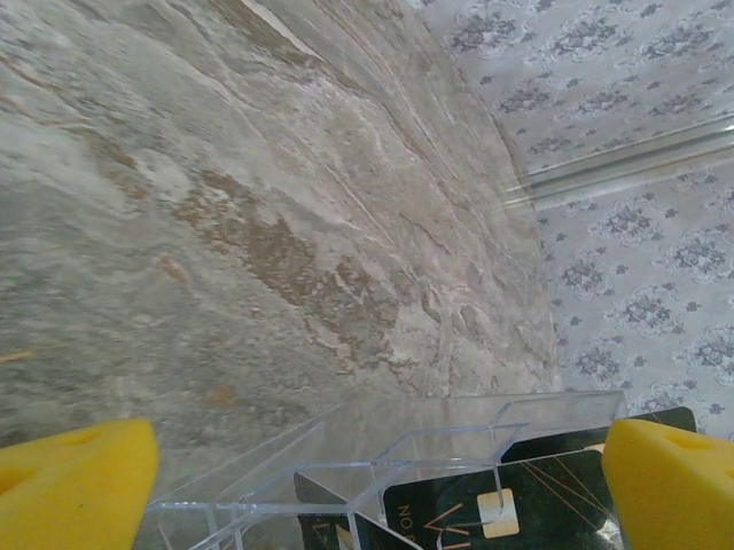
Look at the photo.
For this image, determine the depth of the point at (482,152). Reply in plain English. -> About 15.8 in from the camera.
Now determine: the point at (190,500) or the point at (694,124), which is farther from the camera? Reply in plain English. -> That would be the point at (694,124).
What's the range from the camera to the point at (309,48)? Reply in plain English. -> Its depth is about 7.9 in.
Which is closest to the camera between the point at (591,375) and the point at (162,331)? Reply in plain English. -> Closer: the point at (162,331)
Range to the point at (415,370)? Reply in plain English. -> That's 9.1 in.
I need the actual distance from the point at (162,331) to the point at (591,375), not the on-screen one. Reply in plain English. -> Estimated: 21.5 in.
